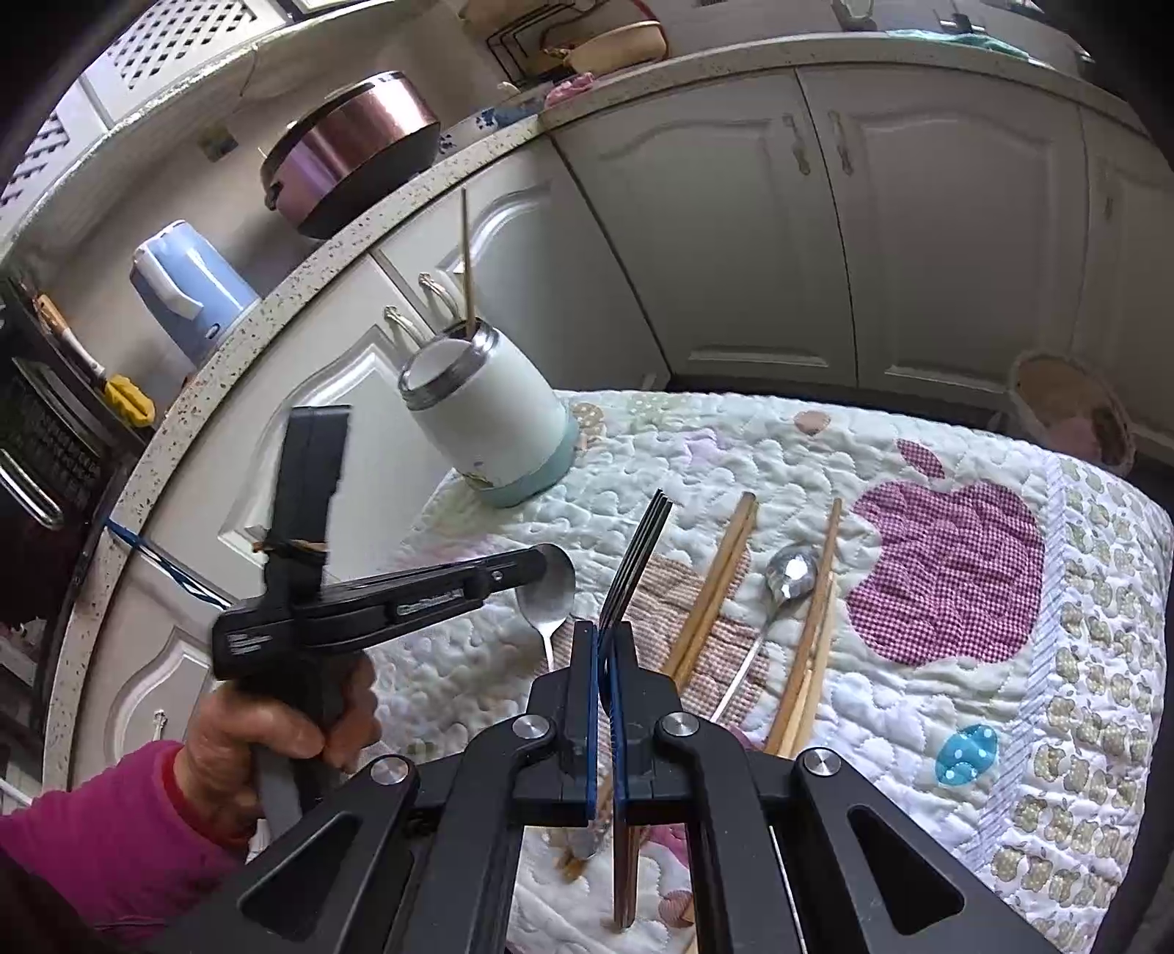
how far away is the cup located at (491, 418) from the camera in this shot Around 12.1 inches.
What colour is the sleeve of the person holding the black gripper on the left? Bright pink
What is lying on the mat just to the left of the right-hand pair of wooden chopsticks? It is a metal spoon.
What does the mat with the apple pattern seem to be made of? It seems to be made of quilted fabric.
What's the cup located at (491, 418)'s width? Around 3.8 inches.
